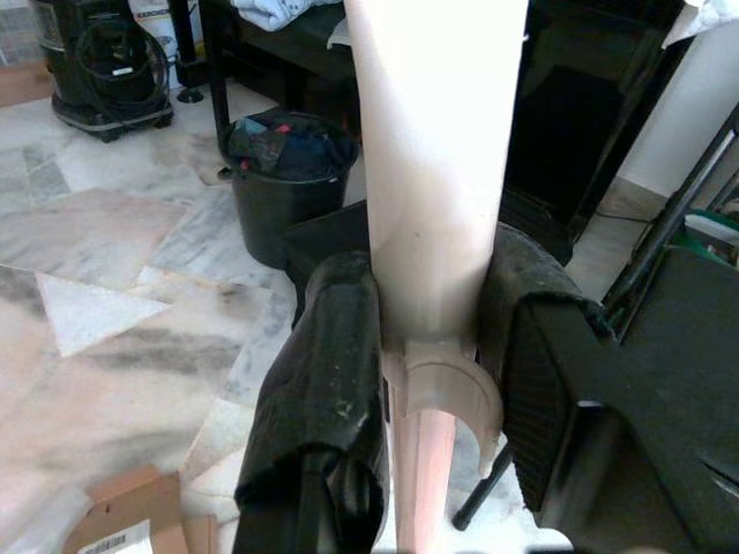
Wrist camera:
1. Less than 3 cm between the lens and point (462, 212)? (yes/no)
no
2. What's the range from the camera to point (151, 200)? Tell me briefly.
From where the picture was taken, point (151, 200) is about 121.8 cm away.
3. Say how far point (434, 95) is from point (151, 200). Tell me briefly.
The estimated distance from point (151, 200) to point (434, 95) is 130.5 cm.
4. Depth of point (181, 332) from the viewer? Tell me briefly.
Relative to the camera, point (181, 332) sits at a depth of 94.5 cm.
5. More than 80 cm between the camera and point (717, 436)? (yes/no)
no
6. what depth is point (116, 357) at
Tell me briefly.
From the lens, point (116, 357) is about 89.2 cm away.
